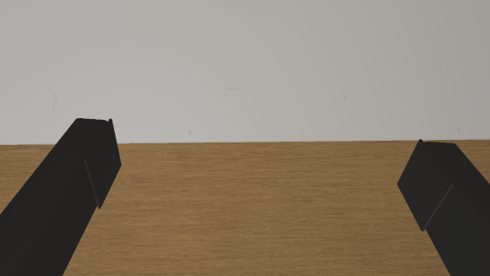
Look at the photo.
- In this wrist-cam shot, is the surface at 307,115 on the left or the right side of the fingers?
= right
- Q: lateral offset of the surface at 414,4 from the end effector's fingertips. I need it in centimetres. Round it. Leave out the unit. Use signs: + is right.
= 18
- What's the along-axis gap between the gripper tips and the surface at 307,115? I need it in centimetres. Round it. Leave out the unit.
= 24
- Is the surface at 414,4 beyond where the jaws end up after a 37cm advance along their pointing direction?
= No.
